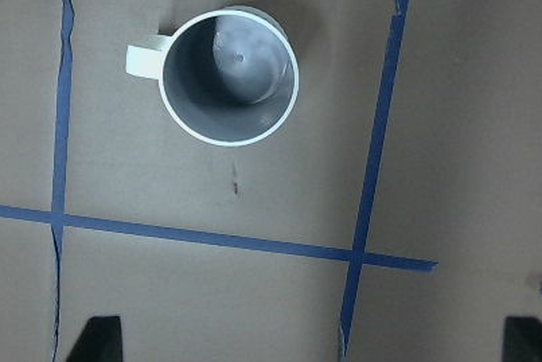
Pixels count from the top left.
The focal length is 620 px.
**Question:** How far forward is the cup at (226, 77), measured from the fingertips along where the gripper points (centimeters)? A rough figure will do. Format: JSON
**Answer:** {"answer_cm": 31}

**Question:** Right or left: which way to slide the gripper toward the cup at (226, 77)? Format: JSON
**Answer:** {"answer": "left"}

